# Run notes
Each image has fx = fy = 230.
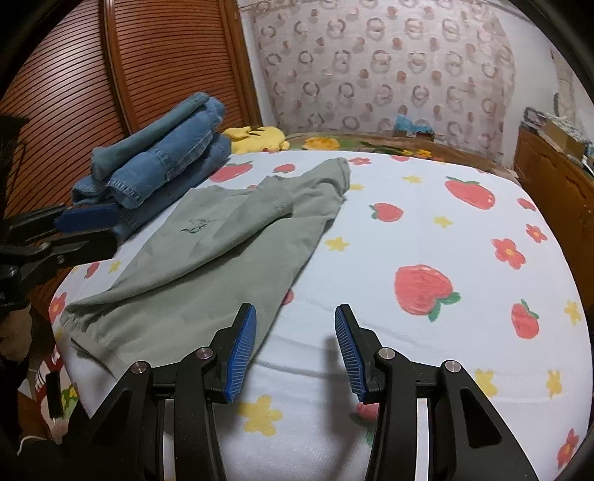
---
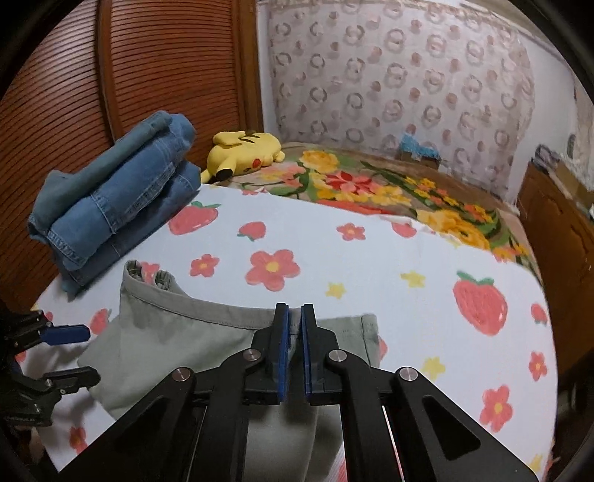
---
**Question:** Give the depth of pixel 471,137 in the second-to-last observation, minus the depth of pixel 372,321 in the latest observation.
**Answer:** 114cm

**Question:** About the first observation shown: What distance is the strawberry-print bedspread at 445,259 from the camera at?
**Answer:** 17cm

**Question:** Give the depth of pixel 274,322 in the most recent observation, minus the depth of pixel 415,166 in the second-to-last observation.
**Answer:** -20cm

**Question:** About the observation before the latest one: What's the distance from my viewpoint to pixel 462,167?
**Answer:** 29cm

